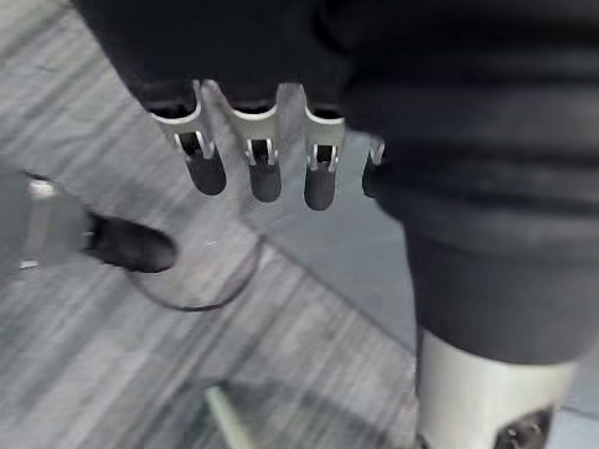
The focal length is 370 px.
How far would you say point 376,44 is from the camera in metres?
0.07

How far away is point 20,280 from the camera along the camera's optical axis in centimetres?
51.9

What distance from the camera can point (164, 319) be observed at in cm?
57.3

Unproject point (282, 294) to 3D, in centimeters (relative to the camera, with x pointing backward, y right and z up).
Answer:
(-64.3, -3.1, -12.3)

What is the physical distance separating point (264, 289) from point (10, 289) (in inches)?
13.88

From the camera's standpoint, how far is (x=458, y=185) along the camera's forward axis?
2.74 inches

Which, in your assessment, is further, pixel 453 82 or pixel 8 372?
pixel 8 372

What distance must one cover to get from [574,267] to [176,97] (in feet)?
0.36

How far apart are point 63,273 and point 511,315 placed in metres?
0.60

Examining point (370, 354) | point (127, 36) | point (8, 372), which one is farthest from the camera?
point (370, 354)

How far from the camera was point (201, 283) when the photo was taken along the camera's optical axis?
60.1 centimetres

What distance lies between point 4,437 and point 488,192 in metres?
0.66

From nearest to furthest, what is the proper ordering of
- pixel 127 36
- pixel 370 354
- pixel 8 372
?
pixel 127 36 < pixel 8 372 < pixel 370 354

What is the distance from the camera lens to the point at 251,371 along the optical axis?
1.970ft

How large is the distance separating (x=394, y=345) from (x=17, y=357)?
1.974 ft

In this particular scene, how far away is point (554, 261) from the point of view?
0.07 metres

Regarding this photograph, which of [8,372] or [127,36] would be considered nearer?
[127,36]

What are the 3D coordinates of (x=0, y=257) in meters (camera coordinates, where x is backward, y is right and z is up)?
(-0.240, -0.187, -0.021)

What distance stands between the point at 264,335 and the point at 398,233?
33.2cm

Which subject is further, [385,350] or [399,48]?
[385,350]

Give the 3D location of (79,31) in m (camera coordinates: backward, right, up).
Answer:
(-0.586, -0.316, 0.275)

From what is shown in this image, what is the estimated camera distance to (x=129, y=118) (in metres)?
0.59

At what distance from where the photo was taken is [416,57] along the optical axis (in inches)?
2.56
